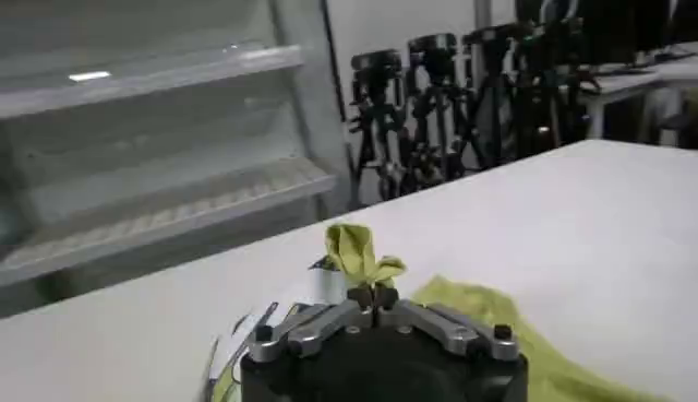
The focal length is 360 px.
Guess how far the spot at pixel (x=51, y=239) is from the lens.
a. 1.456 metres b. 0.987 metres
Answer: b.
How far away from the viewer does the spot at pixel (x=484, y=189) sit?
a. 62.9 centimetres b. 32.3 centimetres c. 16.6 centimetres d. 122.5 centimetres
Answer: a.
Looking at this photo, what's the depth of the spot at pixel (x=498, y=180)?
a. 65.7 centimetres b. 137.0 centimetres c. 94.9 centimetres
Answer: a.
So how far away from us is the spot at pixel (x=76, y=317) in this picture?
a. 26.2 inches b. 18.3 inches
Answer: b.
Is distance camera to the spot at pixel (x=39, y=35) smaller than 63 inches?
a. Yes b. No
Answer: a.
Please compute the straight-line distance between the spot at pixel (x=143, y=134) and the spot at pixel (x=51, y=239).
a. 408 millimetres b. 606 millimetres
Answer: a.
